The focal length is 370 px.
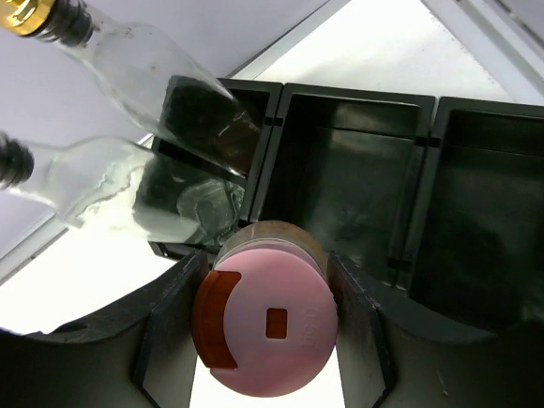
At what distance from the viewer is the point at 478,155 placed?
320mm

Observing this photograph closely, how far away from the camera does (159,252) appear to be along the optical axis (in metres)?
0.38

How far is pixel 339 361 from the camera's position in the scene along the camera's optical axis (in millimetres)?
123

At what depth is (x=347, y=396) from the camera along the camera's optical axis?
0.11 metres

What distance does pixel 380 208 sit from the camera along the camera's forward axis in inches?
13.46

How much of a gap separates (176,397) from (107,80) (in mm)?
168

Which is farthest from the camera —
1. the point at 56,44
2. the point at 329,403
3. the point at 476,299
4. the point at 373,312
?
the point at 329,403

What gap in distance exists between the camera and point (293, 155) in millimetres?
336

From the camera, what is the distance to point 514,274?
0.977 feet

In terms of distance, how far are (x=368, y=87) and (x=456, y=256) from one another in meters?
0.18

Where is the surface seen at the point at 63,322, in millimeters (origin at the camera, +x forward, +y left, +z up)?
(462, 266, -151)

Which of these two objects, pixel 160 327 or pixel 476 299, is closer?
pixel 160 327

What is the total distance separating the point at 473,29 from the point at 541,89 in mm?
85

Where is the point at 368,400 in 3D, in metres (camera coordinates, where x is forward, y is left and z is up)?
(0.085, -0.022, -0.046)

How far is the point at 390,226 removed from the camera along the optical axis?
33.5 centimetres

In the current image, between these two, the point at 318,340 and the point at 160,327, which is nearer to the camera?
the point at 160,327

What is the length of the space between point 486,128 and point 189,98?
21.8 cm

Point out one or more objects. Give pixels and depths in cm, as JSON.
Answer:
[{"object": "pink-capped bottle", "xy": [264, 333], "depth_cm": 11.0}, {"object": "black tray", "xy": [345, 171], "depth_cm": 36.0}]
